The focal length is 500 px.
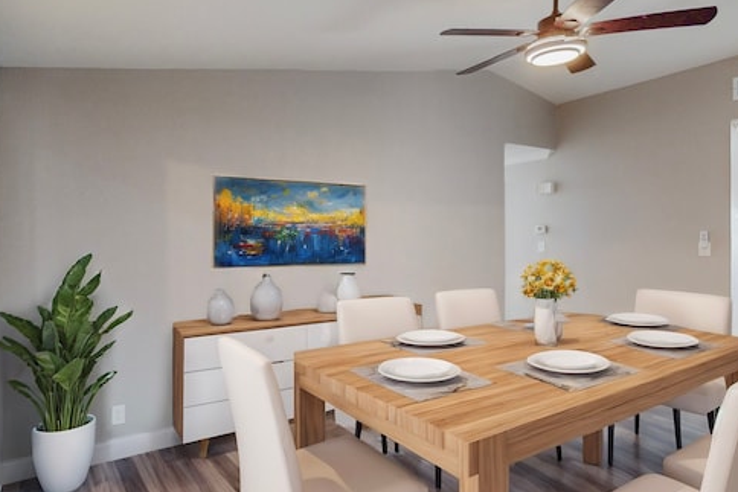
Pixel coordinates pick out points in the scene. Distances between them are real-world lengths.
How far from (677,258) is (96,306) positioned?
4393 mm

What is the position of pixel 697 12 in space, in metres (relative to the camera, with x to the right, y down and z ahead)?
(1.29, -0.92, 2.01)

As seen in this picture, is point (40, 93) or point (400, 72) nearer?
point (40, 93)

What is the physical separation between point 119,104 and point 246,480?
7.38 ft

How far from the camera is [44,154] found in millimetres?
2603

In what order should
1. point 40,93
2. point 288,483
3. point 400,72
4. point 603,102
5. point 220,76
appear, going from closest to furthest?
1. point 288,483
2. point 40,93
3. point 220,76
4. point 400,72
5. point 603,102

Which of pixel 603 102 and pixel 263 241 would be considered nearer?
pixel 263 241

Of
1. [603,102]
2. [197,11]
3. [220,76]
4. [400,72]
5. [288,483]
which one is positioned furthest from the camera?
[603,102]

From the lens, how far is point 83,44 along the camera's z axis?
2.36 metres

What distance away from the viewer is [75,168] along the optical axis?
2.69 metres

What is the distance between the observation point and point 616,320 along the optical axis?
261cm

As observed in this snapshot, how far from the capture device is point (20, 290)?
8.34 feet

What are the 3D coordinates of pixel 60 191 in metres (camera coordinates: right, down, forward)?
(-1.70, -0.30, 2.64)

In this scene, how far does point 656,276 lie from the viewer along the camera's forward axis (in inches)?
175

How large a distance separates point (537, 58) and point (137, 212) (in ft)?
7.64

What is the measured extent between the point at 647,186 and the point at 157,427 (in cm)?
432

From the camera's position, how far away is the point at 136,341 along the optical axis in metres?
2.89

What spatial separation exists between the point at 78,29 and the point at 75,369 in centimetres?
156

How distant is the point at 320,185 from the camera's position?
140 inches

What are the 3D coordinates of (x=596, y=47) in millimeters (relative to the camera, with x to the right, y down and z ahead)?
(1714, -1501, 3807)

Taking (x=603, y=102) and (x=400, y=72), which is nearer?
(x=400, y=72)

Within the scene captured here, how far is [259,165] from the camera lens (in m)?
3.30

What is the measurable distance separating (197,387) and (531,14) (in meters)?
2.93
